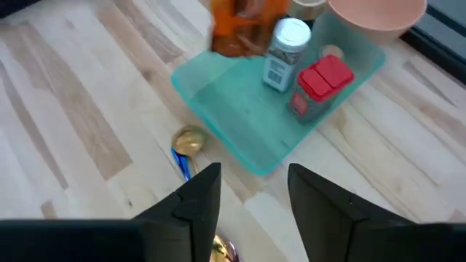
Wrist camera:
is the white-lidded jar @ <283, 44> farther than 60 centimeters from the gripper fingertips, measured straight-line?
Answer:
No
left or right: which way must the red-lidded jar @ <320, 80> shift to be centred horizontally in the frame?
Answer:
Left
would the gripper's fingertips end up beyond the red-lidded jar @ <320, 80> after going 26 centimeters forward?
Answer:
Yes
